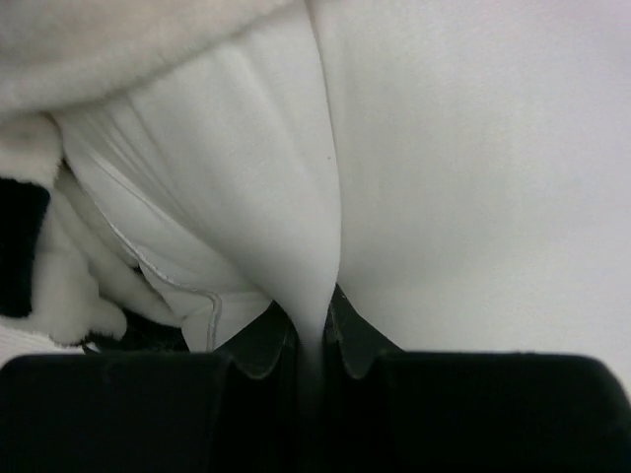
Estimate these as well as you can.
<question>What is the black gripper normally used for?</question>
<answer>It is used for grasping and holding objects.</answer>
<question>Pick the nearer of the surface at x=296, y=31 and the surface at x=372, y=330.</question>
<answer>The surface at x=372, y=330.</answer>
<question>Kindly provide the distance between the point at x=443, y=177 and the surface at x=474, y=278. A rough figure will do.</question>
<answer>About 5 cm.</answer>
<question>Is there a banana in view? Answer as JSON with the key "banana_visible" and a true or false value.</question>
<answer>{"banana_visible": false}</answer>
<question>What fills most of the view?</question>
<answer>White fabric</answer>
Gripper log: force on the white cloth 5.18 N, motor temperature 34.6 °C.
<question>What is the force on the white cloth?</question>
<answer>5.18 N</answer>
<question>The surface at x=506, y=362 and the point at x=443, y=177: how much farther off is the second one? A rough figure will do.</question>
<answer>About 13 cm.</answer>
